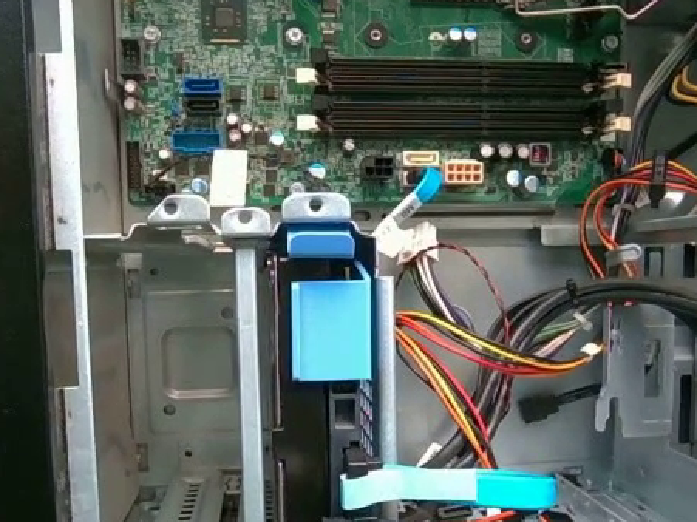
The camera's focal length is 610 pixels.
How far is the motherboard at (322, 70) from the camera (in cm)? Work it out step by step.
True span ≈ 23.3 cm
Edge pixels: (119, 70), (618, 70)
Span in the image = 618 - 119 = 499 px
Distance from the camera = focal length * true span / span in the image = 610 * 23.3 / 499 = 28.5 cm
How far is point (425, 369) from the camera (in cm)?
25.0
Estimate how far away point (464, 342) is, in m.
0.243
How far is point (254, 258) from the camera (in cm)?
15.7
